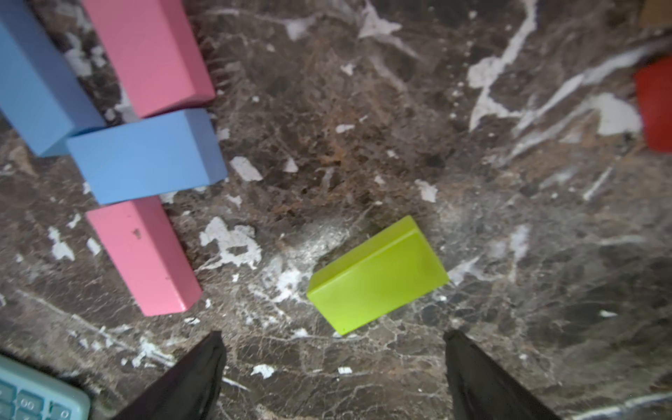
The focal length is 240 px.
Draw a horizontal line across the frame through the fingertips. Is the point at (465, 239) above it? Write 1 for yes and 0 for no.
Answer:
1
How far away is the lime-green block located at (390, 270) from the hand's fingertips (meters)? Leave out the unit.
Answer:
0.037
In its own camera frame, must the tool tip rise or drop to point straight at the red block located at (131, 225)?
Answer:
up
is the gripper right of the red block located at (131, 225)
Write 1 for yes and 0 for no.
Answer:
1
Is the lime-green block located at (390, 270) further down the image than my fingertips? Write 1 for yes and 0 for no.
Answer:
0
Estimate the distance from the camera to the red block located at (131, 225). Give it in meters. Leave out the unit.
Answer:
0.112
